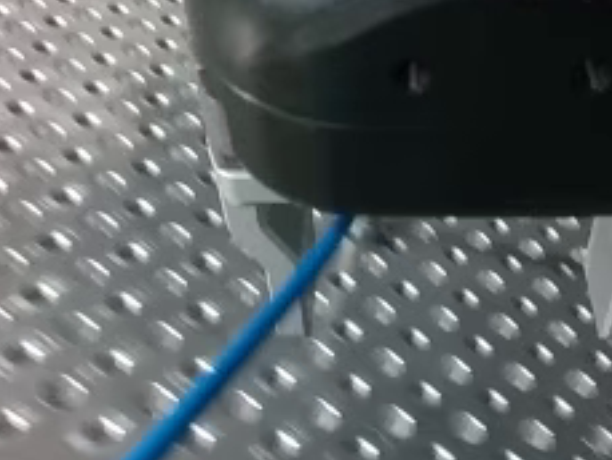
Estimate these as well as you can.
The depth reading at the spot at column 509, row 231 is 0.28 m.
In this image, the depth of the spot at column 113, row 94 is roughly 0.29 m.
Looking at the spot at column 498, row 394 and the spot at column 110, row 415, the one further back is the spot at column 498, row 394.
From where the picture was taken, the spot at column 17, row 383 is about 0.19 m away.
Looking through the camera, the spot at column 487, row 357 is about 0.23 m away.
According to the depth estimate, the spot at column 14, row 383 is 0.19 m from the camera.
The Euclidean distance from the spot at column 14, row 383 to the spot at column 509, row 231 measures 0.17 m.
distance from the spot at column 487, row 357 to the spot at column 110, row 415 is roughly 0.11 m
